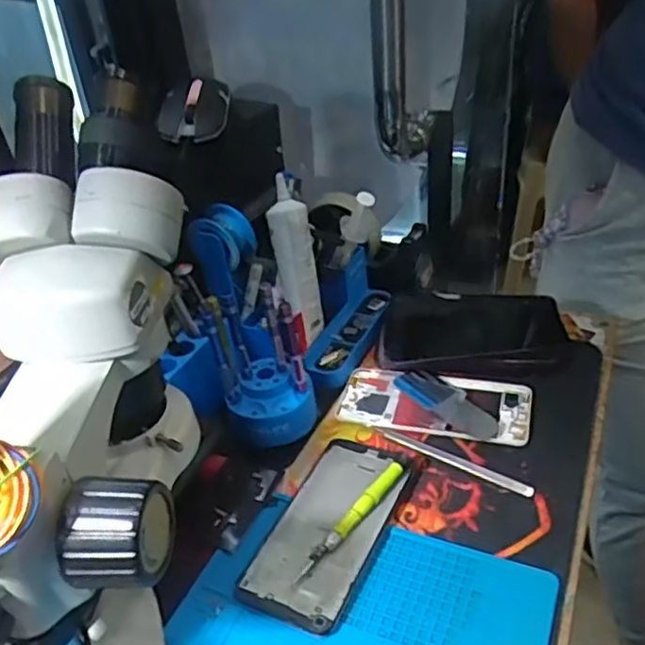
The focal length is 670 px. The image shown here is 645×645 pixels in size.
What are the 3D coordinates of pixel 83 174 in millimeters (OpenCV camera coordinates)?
(-134, -82, 376)

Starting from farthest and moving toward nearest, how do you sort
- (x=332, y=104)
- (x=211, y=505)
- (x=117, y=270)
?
(x=332, y=104), (x=211, y=505), (x=117, y=270)

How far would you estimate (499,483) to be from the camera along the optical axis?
515 mm

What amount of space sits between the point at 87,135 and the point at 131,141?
0.97 inches

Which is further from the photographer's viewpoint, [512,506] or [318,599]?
[512,506]

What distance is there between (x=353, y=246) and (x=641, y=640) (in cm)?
74.2

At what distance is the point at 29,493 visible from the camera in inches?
11.14

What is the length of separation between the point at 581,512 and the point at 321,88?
1.660 feet

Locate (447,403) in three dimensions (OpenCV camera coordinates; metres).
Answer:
(0.108, 0.071, 0.582)

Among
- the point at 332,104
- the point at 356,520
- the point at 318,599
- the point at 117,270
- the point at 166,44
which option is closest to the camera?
the point at 117,270

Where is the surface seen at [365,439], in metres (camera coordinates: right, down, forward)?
(0.037, 0.101, 0.569)

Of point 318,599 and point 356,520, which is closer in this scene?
point 318,599

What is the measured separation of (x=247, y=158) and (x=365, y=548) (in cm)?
40.6

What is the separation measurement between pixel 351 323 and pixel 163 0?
1.149 ft

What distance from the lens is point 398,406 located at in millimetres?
595

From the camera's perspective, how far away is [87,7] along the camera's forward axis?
64.6 centimetres

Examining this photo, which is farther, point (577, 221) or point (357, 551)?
point (577, 221)

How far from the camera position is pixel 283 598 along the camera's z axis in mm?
437

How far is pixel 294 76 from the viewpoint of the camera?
75.0 cm

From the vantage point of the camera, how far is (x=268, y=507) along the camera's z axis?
51.4cm

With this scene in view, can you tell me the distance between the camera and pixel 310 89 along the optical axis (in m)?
0.747

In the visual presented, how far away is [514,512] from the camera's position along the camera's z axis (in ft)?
1.622

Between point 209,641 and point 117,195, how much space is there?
0.931 feet
